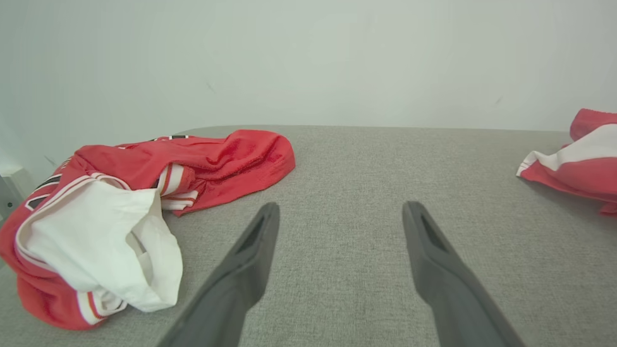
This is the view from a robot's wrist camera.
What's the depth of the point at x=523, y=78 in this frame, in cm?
around 56.8 cm

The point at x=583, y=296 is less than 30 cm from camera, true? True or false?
true

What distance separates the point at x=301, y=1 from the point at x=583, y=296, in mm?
around 595 mm

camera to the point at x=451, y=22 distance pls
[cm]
around 55.0 cm

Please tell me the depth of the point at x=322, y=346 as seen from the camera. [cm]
around 18.3 cm

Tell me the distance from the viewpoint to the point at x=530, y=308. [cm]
around 18.4 cm

